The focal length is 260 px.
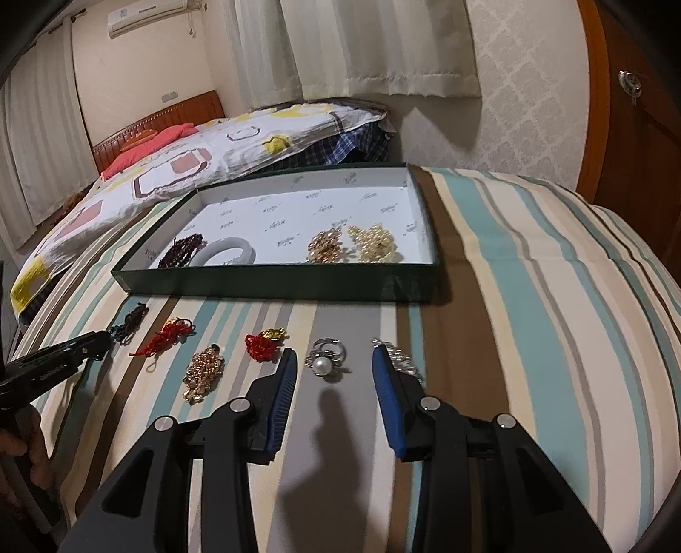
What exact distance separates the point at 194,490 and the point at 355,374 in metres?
0.122

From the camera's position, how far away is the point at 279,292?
0.193m

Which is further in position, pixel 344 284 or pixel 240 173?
pixel 240 173

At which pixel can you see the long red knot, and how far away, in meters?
(168, 338), 0.179 meters

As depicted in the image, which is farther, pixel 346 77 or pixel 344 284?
pixel 346 77

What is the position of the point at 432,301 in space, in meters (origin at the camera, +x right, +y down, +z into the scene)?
(0.071, 0.007, 0.176)

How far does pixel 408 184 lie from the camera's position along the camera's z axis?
30.1cm

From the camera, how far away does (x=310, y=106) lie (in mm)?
927

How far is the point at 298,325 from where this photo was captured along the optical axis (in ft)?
0.589

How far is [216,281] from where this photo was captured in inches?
7.70

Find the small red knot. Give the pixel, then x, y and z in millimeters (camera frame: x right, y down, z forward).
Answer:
(262, 345), at (-44, 34, 157)

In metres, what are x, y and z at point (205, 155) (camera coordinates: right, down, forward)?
(-0.399, -0.424, 0.663)

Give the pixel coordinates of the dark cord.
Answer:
(130,321)

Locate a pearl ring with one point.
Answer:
[326, 362]

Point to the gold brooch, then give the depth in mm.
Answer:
(204, 372), 148 mm

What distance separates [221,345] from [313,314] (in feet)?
0.234

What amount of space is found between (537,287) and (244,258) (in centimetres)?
26.7

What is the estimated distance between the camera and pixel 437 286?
185 mm

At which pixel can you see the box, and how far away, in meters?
(277, 287), 0.188 meters

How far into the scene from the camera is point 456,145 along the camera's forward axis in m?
0.696

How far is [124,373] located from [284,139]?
2.508 feet

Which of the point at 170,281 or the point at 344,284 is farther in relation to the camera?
the point at 170,281

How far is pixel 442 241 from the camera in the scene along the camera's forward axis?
0.222 meters
